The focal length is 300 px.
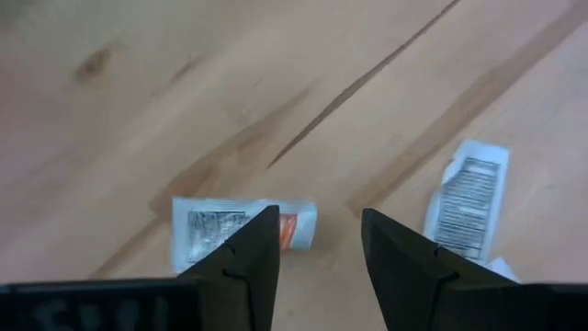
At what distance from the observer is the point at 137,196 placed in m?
0.13

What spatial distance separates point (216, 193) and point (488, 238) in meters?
0.12

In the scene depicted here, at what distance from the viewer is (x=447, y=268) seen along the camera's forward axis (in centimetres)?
6.4

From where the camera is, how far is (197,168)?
0.421ft

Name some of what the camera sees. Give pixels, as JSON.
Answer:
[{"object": "packet", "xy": [241, 225]}]

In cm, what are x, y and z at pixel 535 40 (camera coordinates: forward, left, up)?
(13.2, -10.7, 5.7)

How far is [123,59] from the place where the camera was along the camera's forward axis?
128 mm

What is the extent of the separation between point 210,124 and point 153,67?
35mm

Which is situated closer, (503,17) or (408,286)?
(408,286)

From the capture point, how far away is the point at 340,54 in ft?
0.43

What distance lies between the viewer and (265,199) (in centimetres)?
12.8

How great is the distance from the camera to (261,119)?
0.423 ft

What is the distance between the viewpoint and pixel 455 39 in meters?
0.13

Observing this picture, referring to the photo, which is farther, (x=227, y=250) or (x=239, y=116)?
(x=239, y=116)

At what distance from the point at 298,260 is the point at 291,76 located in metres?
0.08

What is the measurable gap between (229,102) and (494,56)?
120mm

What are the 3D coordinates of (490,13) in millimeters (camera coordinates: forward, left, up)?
(132, -87, 69)
